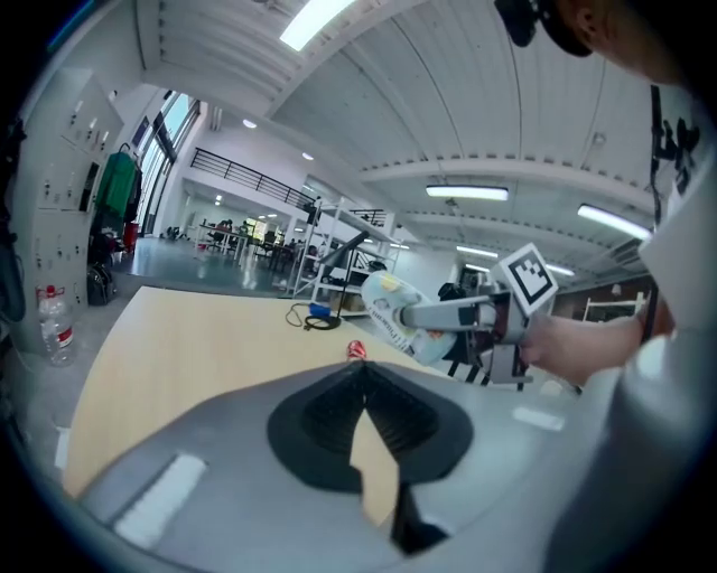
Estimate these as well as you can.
### Let me know the depth of the spot at pixel (509,225).
8.4 feet

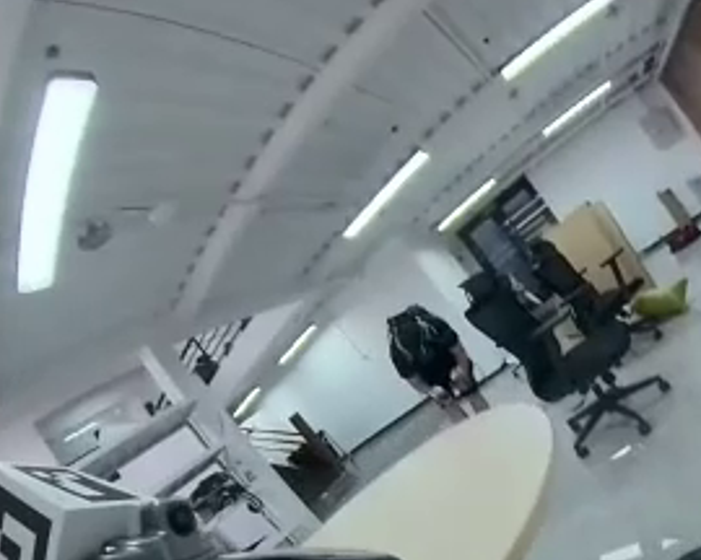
### Let me know the depth of the spot at pixel (203,79).
6.8 feet

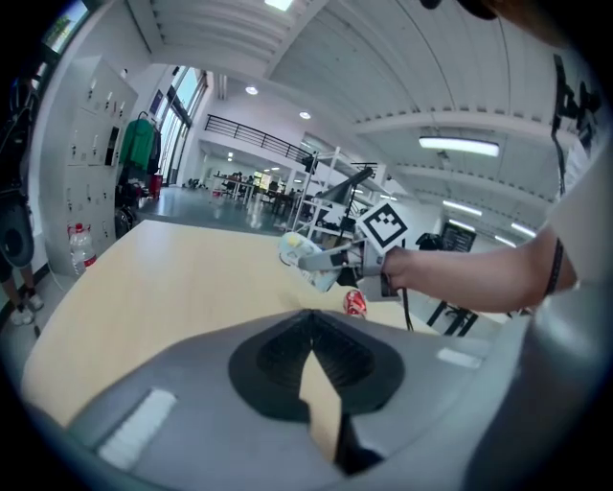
### Let me know the depth of the spot at pixel (192,279).
1.1 feet

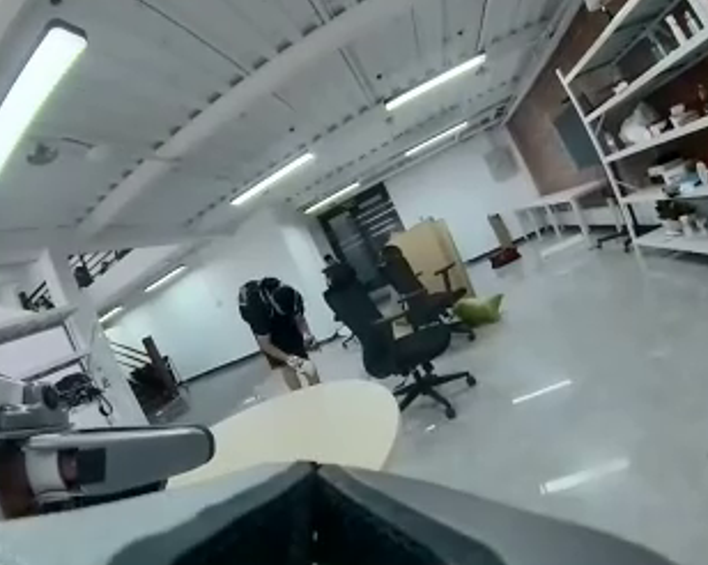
### Let me know the depth of the spot at pixel (228,352).
14.0 feet

